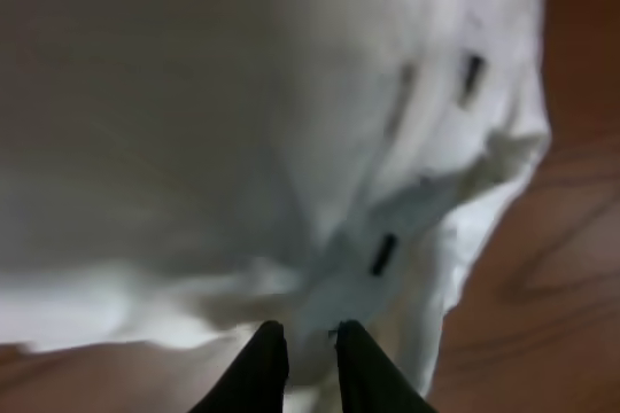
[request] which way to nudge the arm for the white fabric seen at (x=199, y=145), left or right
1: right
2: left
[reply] 2: left
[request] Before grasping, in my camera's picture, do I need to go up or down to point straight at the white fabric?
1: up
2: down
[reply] 1: up
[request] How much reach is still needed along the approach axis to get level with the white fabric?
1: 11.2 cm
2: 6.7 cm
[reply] 2: 6.7 cm
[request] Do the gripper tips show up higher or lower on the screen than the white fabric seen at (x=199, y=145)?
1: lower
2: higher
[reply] 1: lower
